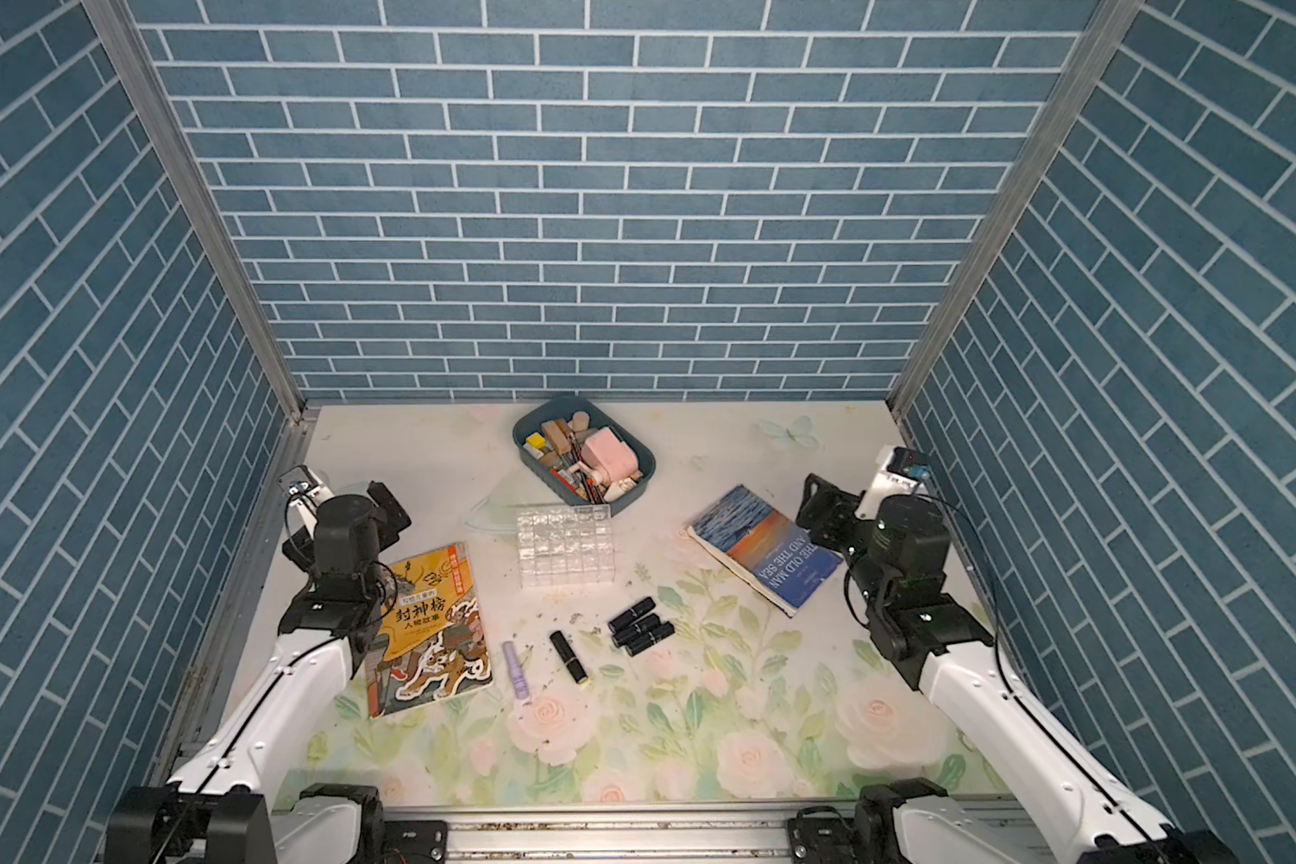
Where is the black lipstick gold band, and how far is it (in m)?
(577, 670), 0.897 m
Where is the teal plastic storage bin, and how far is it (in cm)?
(575, 447), 111.7 cm
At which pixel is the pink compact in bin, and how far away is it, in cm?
(603, 450), 106.8 cm
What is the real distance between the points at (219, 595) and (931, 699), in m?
1.00
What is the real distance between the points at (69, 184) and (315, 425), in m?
0.56
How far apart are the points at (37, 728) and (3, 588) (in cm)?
16.1
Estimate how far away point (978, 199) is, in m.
0.96
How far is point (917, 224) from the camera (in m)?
0.99
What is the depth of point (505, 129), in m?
0.87
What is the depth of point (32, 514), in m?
0.66
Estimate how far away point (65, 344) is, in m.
0.70
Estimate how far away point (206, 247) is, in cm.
97.9
